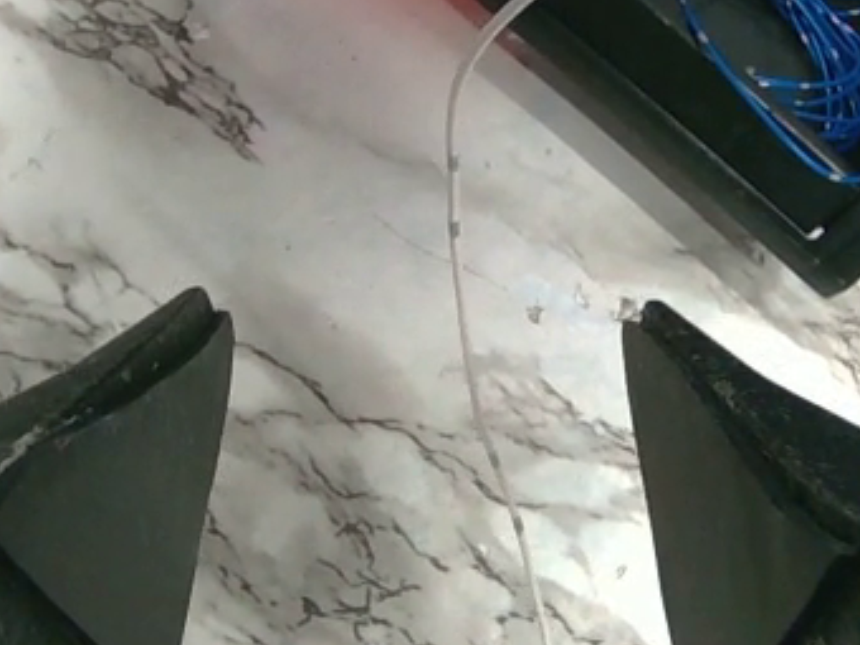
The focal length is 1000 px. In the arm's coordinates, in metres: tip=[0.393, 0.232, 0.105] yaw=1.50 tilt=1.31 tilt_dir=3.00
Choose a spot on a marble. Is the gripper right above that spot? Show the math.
Marble: at (112, 110)
Going straight down, the gripper lands at: (333, 442)
Offset right in the image ≈ -0.059 m
Offset up in the image ≈ 0.077 m
Image right, in the arm's axes = (cos(yaw), sin(yaw)) = (cos(1.50), sin(1.50)) = (0.071, 0.997)
Image up, in the arm's axes = (-sin(yaw), cos(yaw)) = (-0.997, 0.071)
Move = offset right × image right + offset up × image up = -0.059 × (0.071, 0.997) + 0.077 × (-0.997, 0.071) = (-0.081, -0.053) m
Goal = tip + move = (0.393, 0.232) + (-0.081, -0.053) = (0.312, 0.179) m
Distance to move = √((-0.081)² + (-0.053)²) = 0.097 m
Lined up (within 0.02 m)? 0.097 ≥ 0.02, so no
